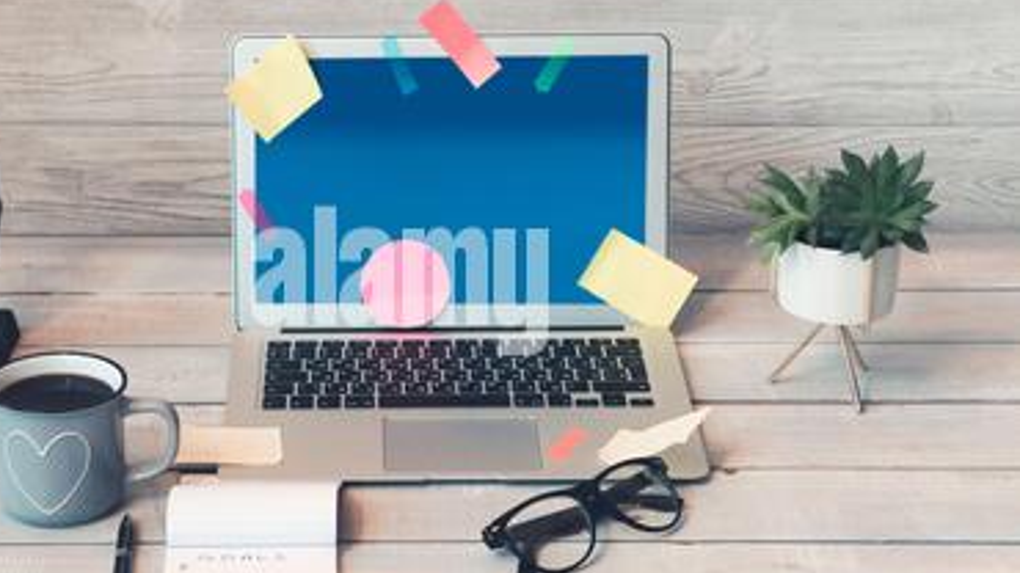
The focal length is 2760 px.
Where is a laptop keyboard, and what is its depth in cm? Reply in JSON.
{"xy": [453, 373], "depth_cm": 195.5}
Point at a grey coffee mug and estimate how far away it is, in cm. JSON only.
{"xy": [67, 439], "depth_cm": 175.2}
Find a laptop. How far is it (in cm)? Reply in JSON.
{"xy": [492, 246], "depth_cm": 204.0}
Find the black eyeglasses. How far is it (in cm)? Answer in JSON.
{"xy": [583, 513], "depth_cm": 177.5}
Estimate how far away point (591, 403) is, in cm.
191.8
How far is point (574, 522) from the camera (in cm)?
177.0
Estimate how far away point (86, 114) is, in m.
2.215
